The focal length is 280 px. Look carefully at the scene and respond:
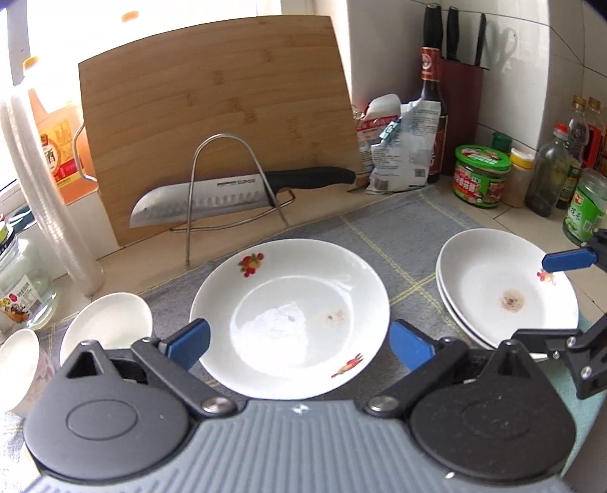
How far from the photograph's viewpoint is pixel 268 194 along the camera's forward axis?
0.352 meters

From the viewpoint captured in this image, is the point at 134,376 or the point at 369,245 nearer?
the point at 134,376

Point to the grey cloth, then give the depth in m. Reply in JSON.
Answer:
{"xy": [398, 235], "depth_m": 0.363}

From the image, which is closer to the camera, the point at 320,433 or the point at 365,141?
the point at 320,433

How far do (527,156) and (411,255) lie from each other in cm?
31.1

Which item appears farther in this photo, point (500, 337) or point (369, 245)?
point (369, 245)

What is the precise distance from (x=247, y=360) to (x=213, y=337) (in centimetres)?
3.9

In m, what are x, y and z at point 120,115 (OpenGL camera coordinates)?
(-0.214, 0.168, -0.256)

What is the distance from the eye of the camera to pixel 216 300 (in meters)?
0.277

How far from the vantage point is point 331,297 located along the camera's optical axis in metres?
0.286

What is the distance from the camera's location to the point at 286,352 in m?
0.246

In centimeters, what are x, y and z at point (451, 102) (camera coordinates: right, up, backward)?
(27.0, 27.4, -39.7)

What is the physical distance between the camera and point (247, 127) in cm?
32.3

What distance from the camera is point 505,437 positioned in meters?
0.039

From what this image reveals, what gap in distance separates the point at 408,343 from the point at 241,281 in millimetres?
221

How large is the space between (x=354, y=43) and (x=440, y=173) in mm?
297

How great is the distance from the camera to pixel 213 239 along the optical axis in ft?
1.268

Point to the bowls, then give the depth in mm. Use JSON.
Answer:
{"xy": [106, 326], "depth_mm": 238}

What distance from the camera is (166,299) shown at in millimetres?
308
